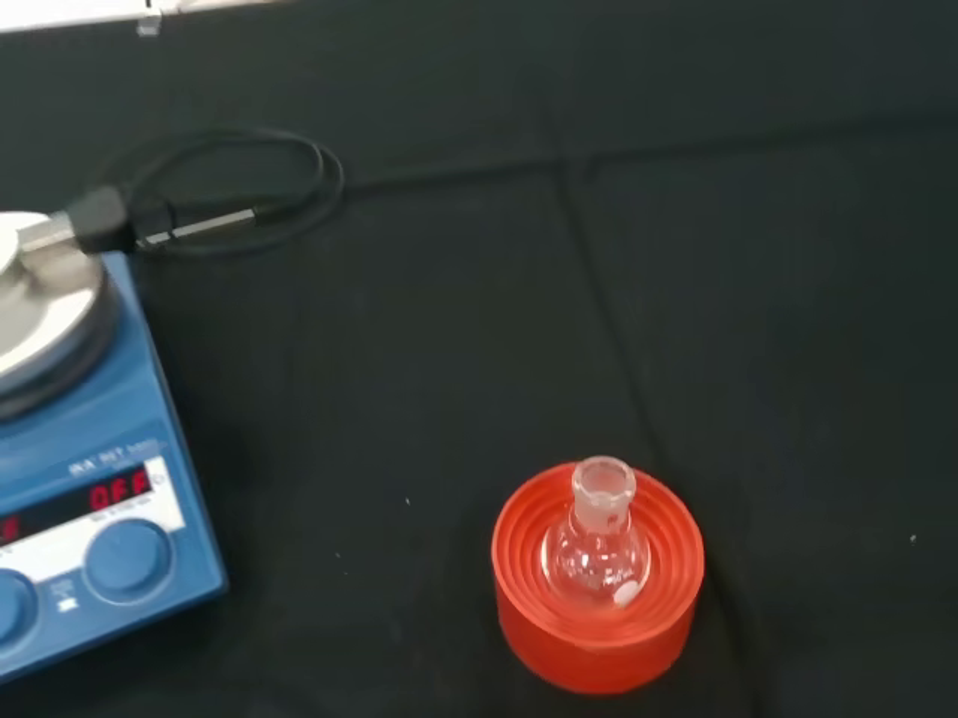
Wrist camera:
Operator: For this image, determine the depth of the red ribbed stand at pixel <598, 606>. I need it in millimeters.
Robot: 406
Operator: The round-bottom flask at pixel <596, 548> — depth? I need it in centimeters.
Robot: 40.1
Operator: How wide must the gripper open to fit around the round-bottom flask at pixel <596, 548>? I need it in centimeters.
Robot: 4.1
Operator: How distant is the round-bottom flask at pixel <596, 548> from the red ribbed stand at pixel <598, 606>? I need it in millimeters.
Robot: 27
